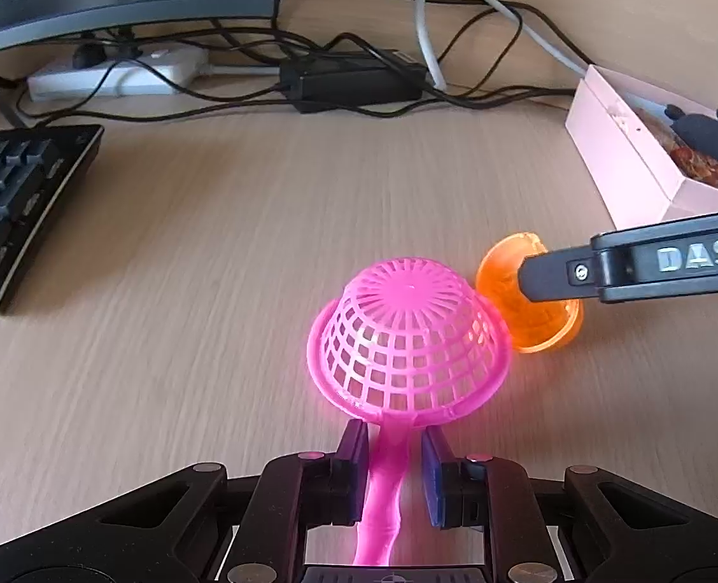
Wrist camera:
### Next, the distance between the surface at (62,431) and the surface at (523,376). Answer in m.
0.194

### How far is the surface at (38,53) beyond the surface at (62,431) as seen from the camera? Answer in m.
0.223

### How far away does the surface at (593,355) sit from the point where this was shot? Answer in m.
0.205

